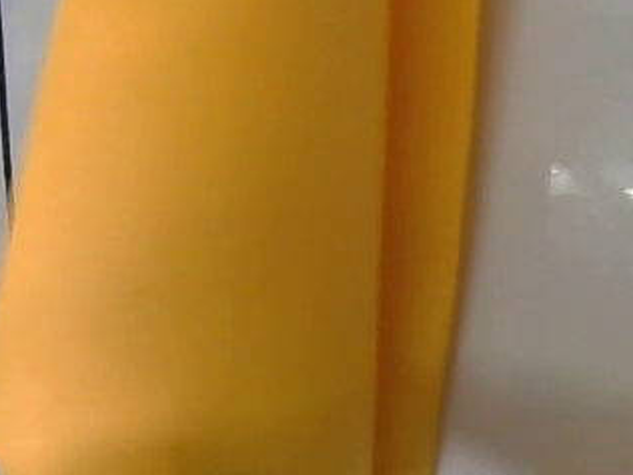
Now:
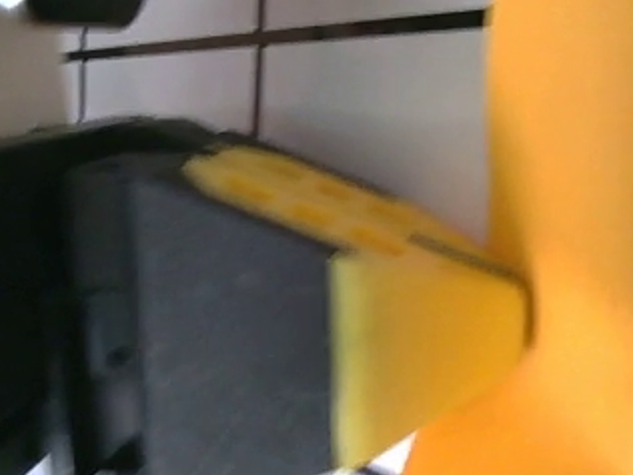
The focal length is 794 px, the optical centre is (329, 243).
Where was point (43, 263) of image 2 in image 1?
out of view
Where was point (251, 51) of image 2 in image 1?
out of view
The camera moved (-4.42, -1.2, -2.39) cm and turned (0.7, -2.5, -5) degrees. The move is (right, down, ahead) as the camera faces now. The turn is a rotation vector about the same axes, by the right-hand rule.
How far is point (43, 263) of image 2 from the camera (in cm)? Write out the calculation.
Match in image 1: out of view, so can't triangulate
Depth ≈ 13.0 cm
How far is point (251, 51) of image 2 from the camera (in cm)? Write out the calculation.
Match in image 1: out of view, so can't triangulate
Depth ≈ 20.6 cm
